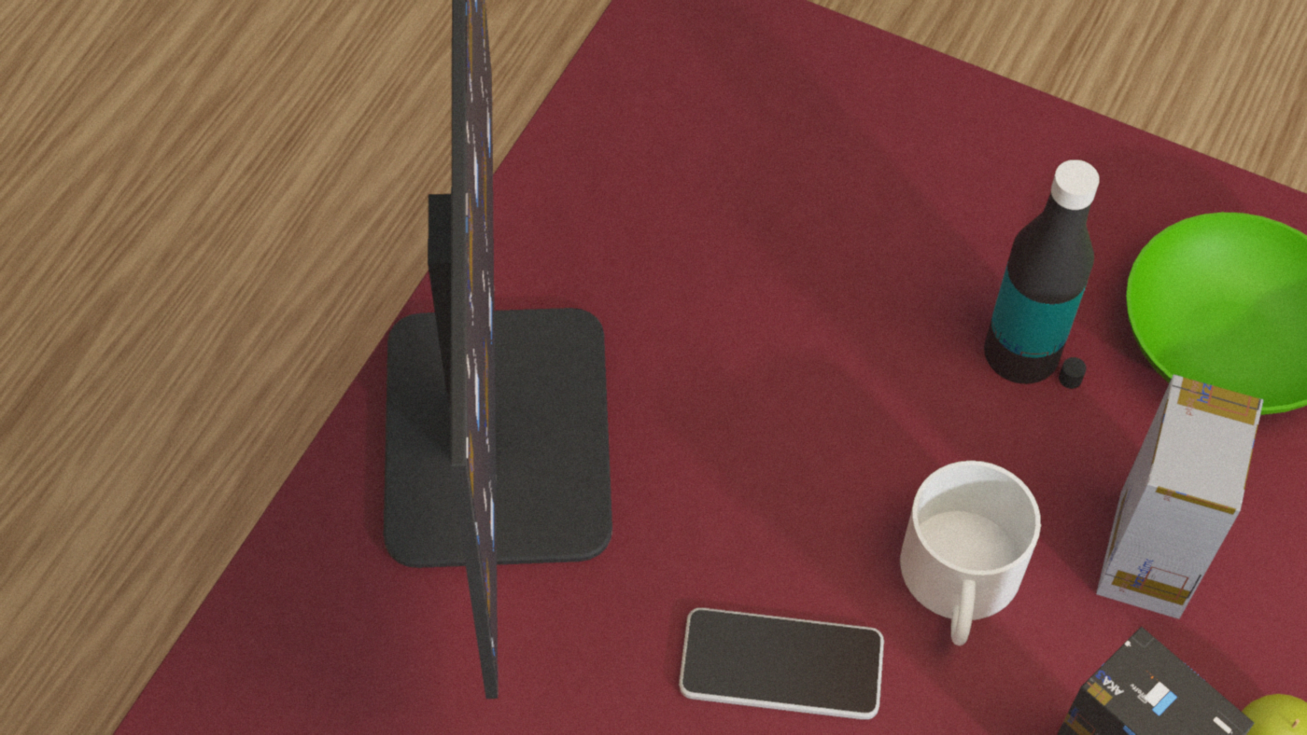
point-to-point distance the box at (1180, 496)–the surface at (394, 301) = 1.3 m
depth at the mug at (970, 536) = 1.5 m
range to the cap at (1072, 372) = 1.6 m
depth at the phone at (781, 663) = 1.5 m
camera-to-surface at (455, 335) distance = 1.1 m
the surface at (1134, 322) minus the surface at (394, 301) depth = -0.9 m
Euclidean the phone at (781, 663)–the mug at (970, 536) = 0.2 m
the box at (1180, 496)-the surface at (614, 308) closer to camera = The box at (1180, 496)
